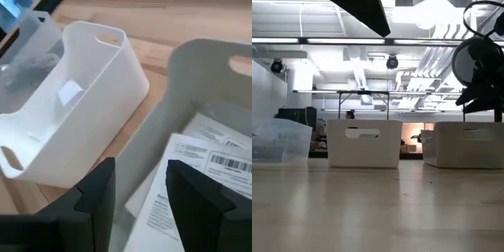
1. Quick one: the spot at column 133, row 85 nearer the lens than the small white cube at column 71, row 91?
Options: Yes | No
Yes
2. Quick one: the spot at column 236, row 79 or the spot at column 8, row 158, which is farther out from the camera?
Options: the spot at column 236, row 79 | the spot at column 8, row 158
the spot at column 8, row 158
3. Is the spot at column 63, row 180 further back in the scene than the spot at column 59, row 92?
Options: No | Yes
No
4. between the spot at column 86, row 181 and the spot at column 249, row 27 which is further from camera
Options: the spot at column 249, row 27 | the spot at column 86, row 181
the spot at column 249, row 27
